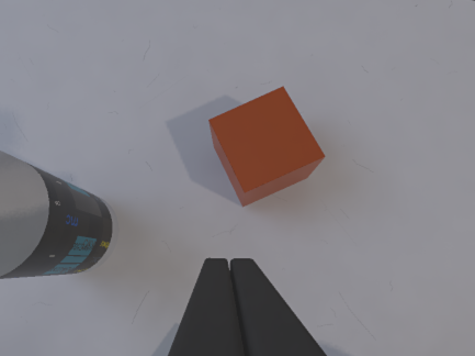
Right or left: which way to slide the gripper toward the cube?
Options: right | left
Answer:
right
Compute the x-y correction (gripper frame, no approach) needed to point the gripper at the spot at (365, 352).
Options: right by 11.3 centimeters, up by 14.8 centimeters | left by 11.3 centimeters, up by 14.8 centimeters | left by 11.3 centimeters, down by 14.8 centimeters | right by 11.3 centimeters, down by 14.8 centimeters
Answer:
right by 11.3 centimeters, down by 14.8 centimeters
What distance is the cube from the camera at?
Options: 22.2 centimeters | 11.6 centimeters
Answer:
22.2 centimeters
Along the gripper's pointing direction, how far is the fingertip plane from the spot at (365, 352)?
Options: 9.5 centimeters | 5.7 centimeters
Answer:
9.5 centimeters
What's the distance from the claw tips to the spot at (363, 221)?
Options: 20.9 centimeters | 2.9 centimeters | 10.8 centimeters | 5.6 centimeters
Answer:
20.9 centimeters
